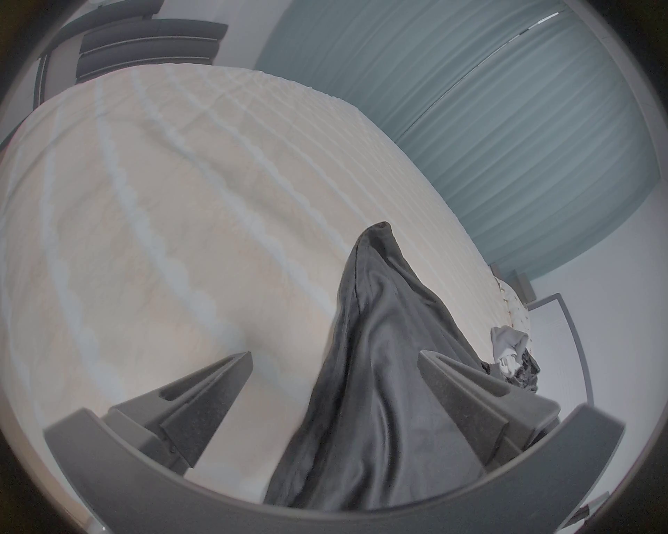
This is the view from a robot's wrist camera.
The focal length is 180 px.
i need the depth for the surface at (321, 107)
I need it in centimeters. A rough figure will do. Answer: Approximately 46 centimeters.
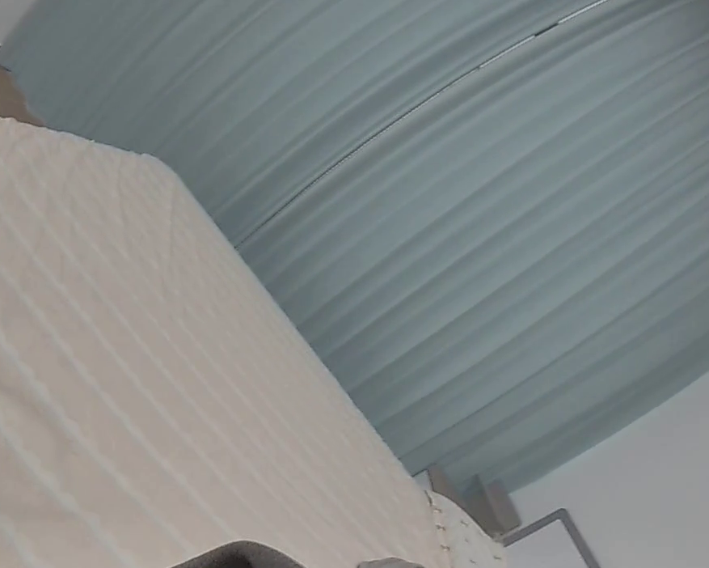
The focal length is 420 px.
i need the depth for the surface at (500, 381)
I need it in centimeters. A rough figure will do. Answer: Approximately 178 centimeters.
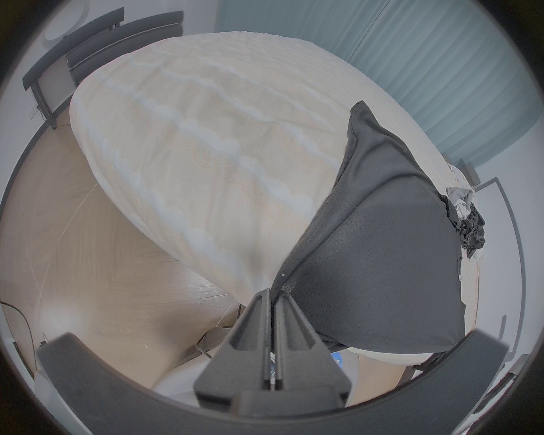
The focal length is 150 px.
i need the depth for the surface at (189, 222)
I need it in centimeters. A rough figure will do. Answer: Approximately 10 centimeters.
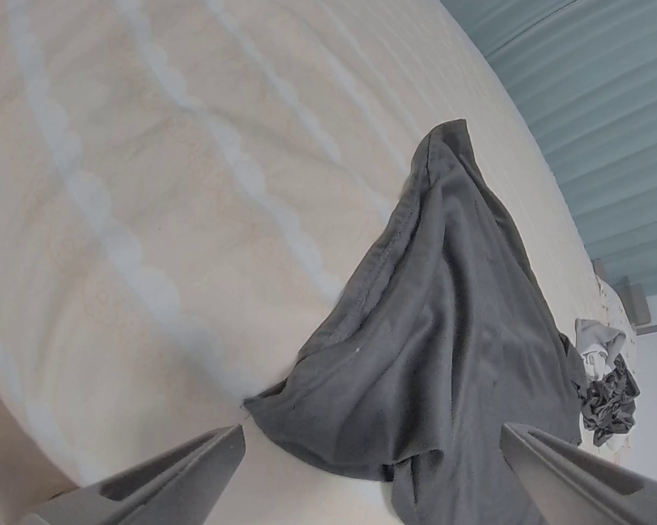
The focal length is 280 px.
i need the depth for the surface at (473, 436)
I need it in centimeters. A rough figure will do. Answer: Approximately 18 centimeters.
